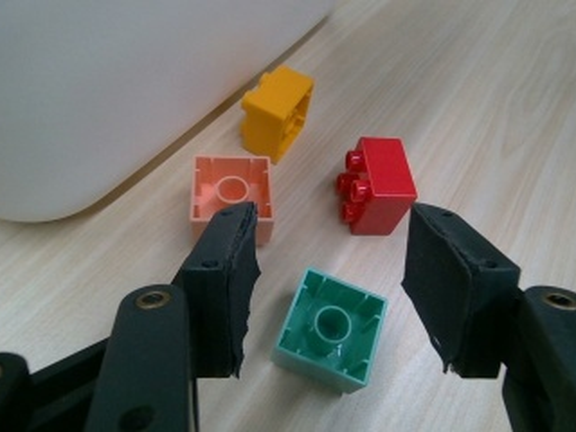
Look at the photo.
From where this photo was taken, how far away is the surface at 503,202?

around 20.2 cm

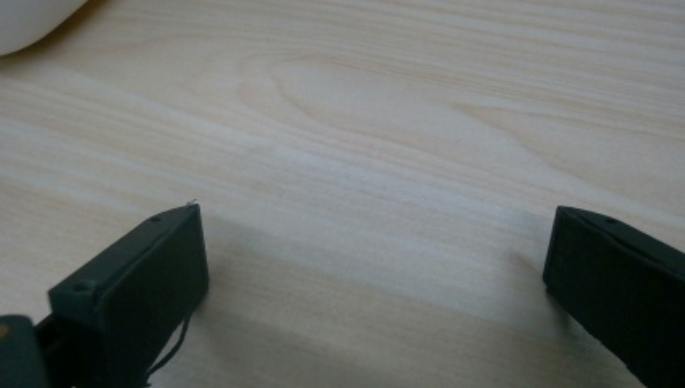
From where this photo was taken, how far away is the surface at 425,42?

around 13.8 cm

